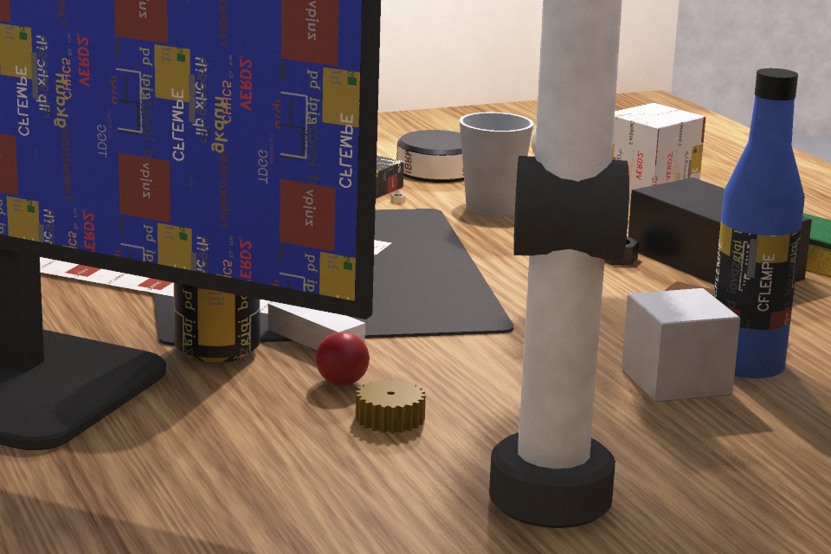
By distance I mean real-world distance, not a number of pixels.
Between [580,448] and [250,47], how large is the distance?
12.87 inches

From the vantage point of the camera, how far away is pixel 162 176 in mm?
1147

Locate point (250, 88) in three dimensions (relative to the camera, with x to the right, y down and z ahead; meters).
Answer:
(-0.105, -0.120, 1.100)

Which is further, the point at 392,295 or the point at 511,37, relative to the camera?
the point at 511,37

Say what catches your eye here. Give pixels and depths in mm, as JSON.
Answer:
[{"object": "box", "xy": [658, 144], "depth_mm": 1692}, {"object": "bottle", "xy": [763, 230], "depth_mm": 1282}]

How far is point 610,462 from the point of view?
1.100 m

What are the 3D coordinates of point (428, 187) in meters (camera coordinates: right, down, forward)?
(0.014, -0.091, 1.760)

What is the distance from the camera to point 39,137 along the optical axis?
46.35 inches

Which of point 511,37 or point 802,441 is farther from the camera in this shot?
point 511,37

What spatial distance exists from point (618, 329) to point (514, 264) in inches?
6.62

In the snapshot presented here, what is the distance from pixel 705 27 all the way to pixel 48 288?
13.192 feet

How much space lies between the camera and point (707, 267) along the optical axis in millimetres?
1519

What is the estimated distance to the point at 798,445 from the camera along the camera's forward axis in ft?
3.979

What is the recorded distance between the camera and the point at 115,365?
127.8cm

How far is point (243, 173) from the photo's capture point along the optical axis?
1.121 m

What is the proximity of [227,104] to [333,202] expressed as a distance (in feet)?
0.307

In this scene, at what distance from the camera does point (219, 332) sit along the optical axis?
129.5 cm

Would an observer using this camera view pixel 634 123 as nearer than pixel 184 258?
No
